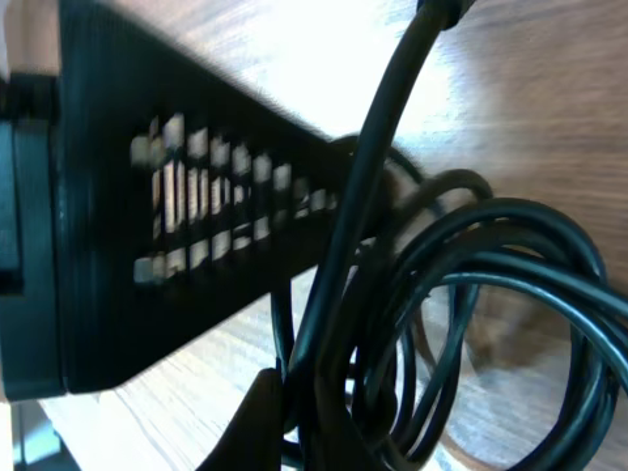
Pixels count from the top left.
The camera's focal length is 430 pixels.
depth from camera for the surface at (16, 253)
Estimated at 7.0 centimeters.
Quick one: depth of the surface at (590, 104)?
14.9 centimeters, roughly.
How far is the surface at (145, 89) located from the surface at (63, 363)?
Straight line: 5.2 centimeters.
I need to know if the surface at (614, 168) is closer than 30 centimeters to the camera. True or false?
true
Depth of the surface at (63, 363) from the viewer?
Its depth is about 7.4 centimeters.
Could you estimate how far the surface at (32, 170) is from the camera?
7.0 centimeters from the camera.
